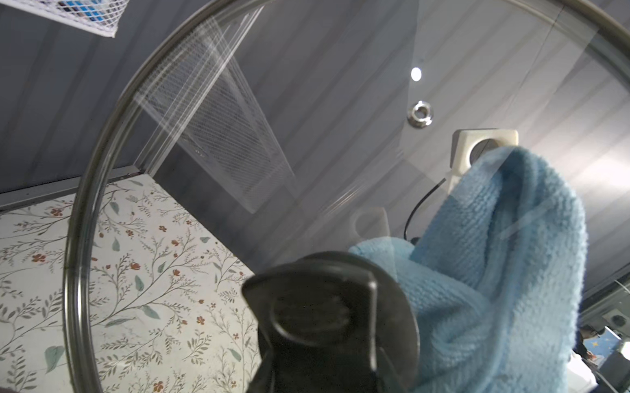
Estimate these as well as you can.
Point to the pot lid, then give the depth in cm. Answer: x=354, y=91, 60.8 cm
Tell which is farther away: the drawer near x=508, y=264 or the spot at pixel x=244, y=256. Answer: no drawer in this image
